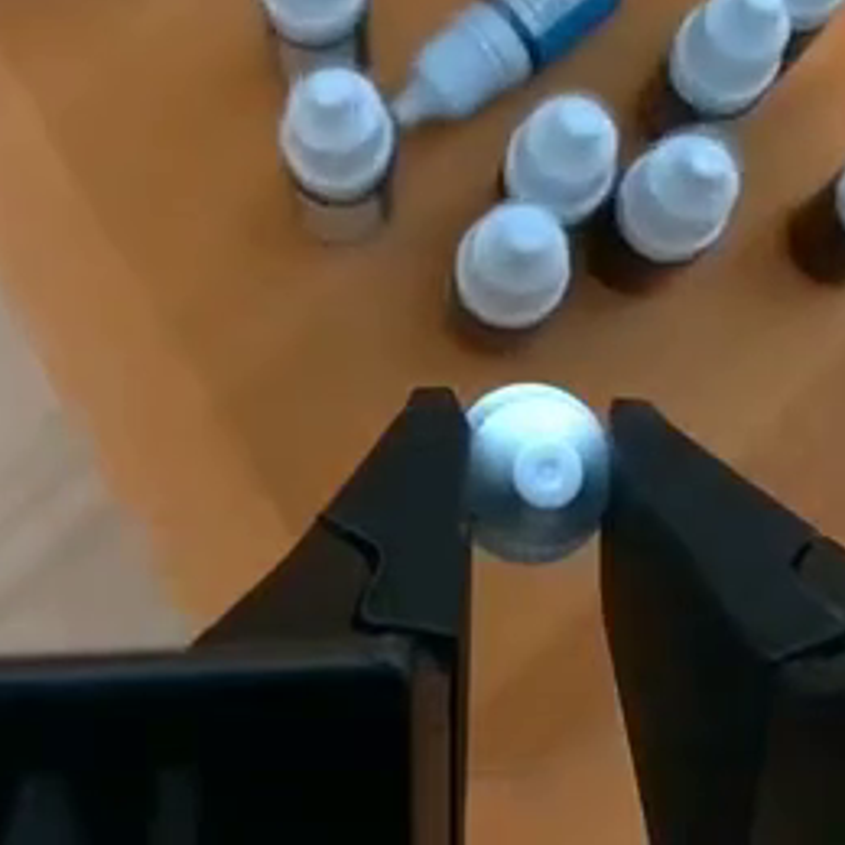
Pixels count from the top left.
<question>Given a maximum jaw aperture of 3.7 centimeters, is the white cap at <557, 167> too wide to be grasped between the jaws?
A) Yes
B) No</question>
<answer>B</answer>
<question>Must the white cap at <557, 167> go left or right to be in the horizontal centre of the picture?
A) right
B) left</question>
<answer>B</answer>
